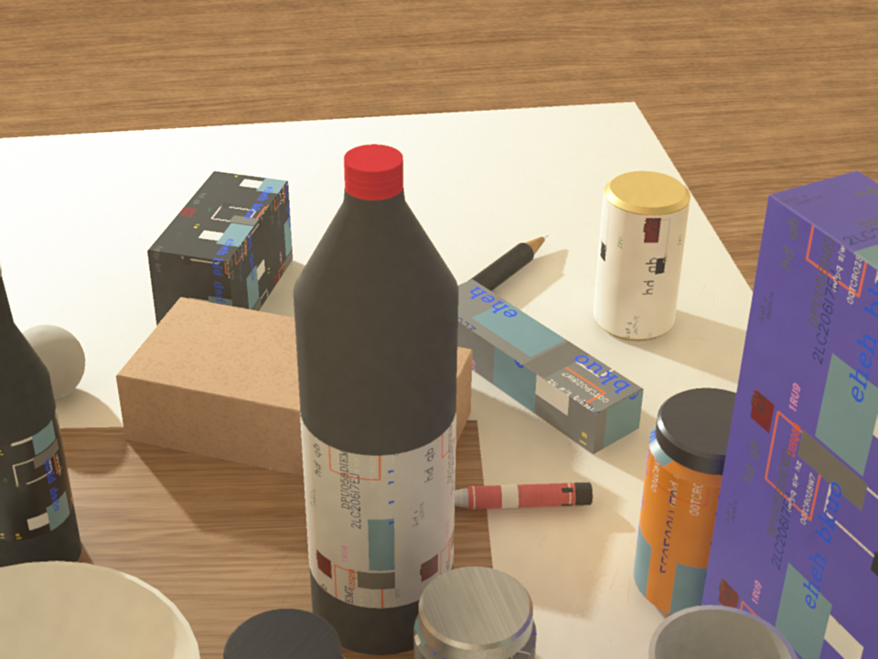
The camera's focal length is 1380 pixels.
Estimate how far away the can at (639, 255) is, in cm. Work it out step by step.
Real size ≈ 13.3 cm
Edge pixels: (631, 340), (649, 171)
Size in pixels = sqrt((649 - 631)^2 + (340 - 171)^2) = 170 px
Distance from the camera = focal length * real size / size in pixels = 1380 * 13.3 / 170 = 108.0 cm
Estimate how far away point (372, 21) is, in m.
3.395
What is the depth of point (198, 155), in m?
1.361
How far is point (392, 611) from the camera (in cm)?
80.9
